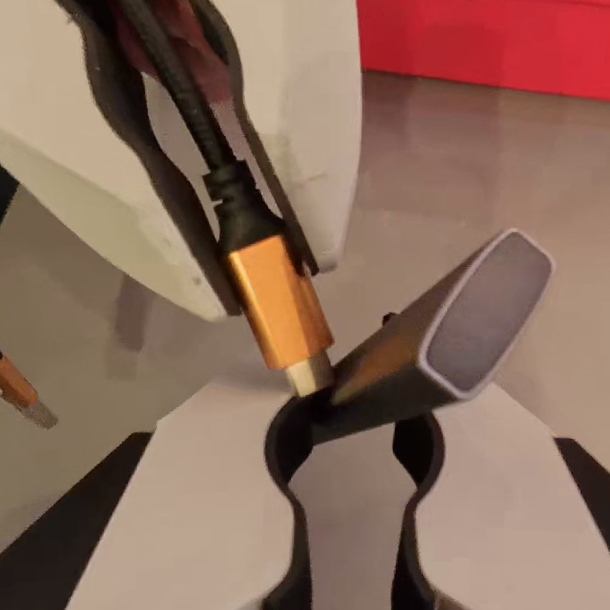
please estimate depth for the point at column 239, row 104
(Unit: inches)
3.5 in
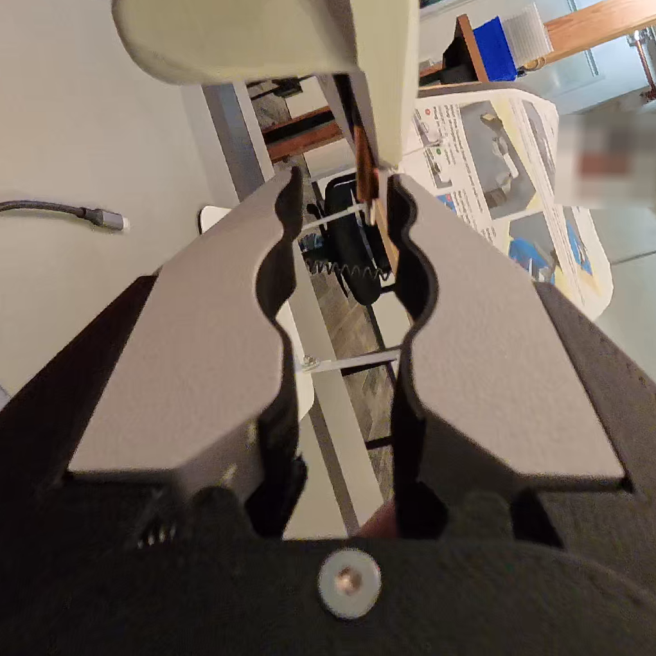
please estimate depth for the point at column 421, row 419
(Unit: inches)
2.9 in
